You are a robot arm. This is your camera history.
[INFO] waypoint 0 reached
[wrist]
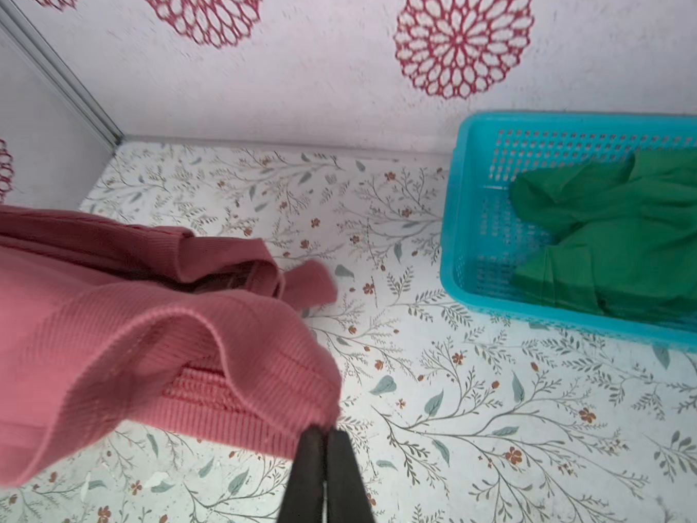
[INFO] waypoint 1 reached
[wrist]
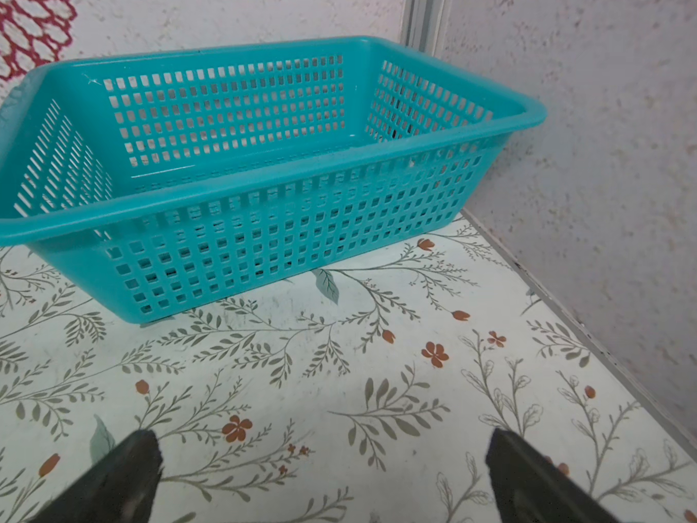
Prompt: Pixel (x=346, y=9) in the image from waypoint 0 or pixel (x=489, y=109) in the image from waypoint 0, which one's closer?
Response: pixel (x=346, y=9) in the image from waypoint 0

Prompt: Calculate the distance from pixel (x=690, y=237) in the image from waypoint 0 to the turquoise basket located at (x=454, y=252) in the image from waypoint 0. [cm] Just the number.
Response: 26.2

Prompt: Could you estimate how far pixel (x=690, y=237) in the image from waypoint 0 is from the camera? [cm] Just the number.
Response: 41.0

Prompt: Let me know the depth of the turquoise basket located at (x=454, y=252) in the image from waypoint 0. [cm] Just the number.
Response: 39.7

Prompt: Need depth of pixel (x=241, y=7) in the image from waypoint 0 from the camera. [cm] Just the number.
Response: 47.7

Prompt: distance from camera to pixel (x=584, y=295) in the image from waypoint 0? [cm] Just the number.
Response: 41.0

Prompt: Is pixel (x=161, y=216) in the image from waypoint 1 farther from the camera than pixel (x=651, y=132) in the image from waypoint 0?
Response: no

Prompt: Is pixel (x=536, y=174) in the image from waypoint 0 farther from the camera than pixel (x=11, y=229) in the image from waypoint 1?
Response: yes

